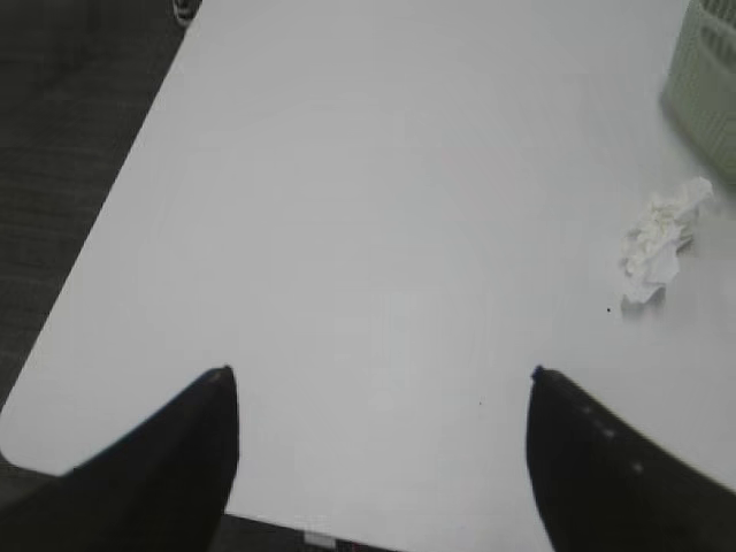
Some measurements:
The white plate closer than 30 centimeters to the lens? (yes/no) I can't see the white plate here.
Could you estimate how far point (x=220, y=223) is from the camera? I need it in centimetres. 42.7 centimeters
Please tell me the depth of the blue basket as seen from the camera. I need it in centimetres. I can't find the blue basket in this picture.
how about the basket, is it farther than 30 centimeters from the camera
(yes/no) yes
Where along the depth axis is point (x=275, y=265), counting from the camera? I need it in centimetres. 40.7 centimeters
